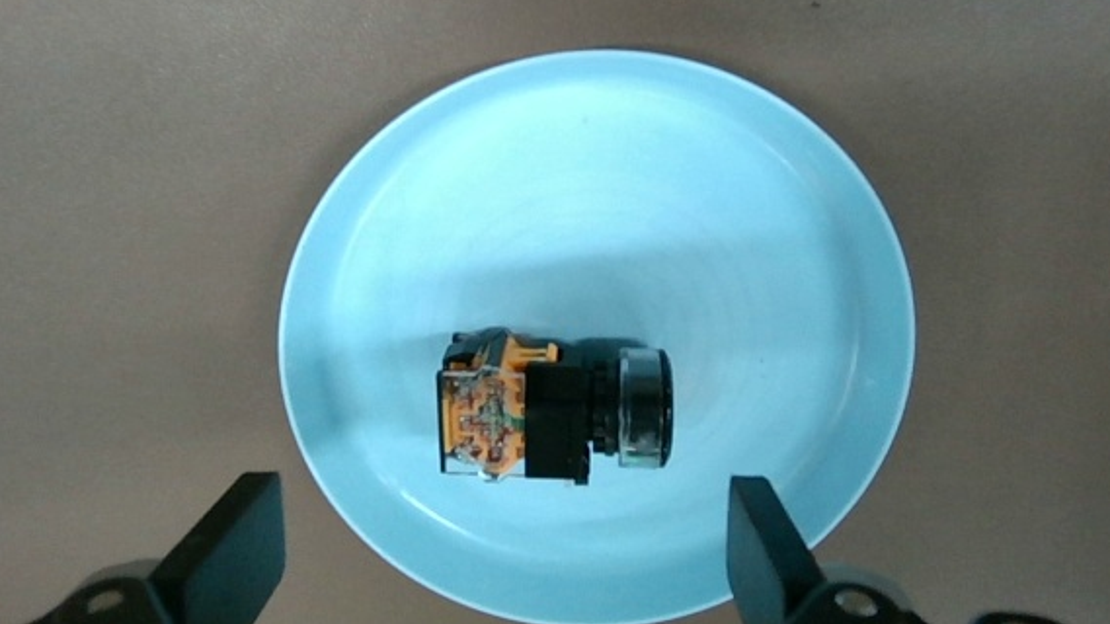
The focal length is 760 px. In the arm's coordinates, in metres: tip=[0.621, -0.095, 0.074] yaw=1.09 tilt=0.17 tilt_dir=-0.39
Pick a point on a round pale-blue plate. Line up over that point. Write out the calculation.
Round pale-blue plate: pixel (779, 174)
Going straight down, the gripper lands at: (512, 405)
Gap right in the image ≈ 0.078 m
Gap up in the image ≈ 0.061 m
Image right, in the arm's axes = (cos(yaw), sin(yaw)) = (cos(1.09), sin(1.09)) = (0.462, 0.887)
Image up, in the arm's axes = (-sin(yaw), cos(yaw)) = (-0.887, 0.462)
Move = gap right × image right + gap up × image up = 0.078 × (0.462, 0.887) + 0.061 × (-0.887, 0.462) = (-0.018, 0.097) m
Goal = tip + move = (0.621, -0.095) + (-0.018, 0.097) = (0.603, 0.002) m
Length of the move = √((-0.018)² + 0.097²) = 0.099 m
Lined up to begin with (within 0.02 m)? 0.099 ≥ 0.02, so no
